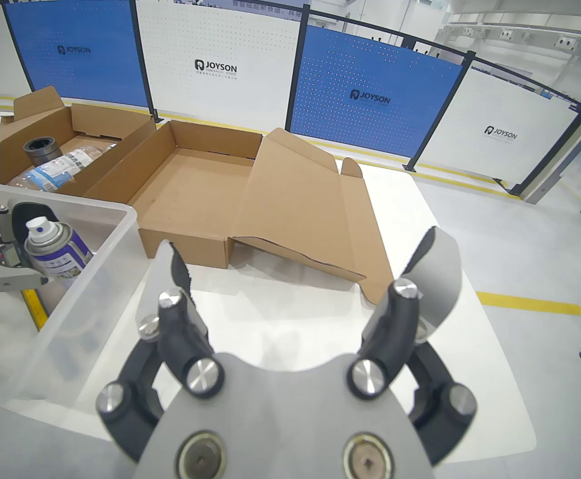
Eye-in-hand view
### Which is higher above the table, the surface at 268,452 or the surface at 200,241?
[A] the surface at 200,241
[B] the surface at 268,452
[B] the surface at 268,452

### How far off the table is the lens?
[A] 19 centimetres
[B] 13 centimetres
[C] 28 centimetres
[C] 28 centimetres

